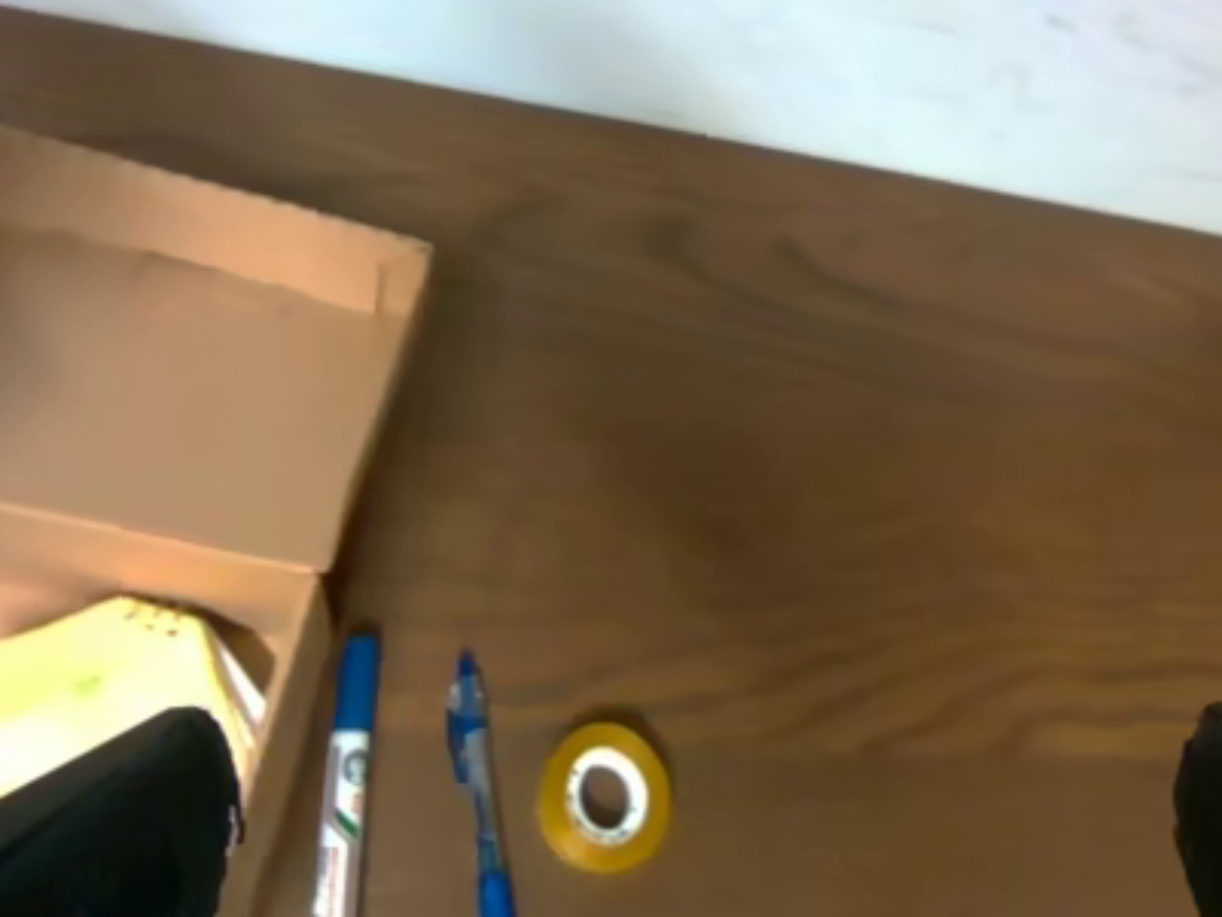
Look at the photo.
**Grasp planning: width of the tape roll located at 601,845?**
53 mm

